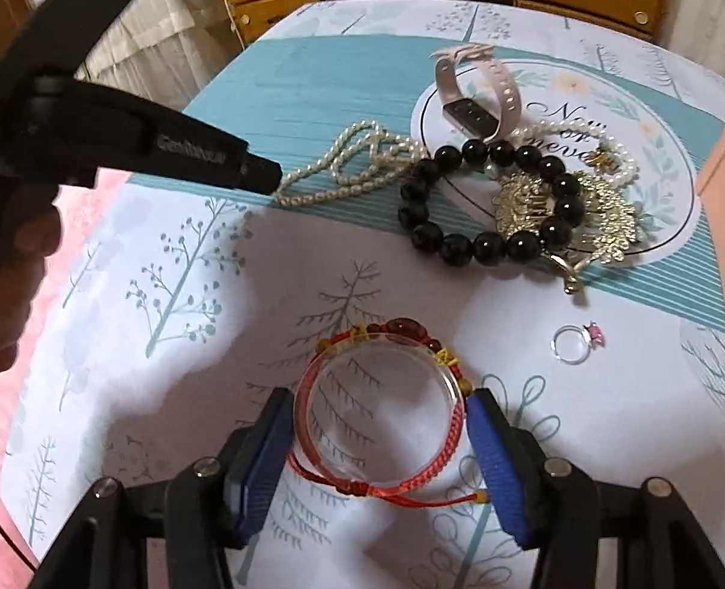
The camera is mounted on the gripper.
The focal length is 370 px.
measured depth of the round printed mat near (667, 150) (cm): 17.7
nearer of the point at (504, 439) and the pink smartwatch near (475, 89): point at (504, 439)
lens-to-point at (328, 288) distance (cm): 17.4
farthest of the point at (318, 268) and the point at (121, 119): point at (318, 268)
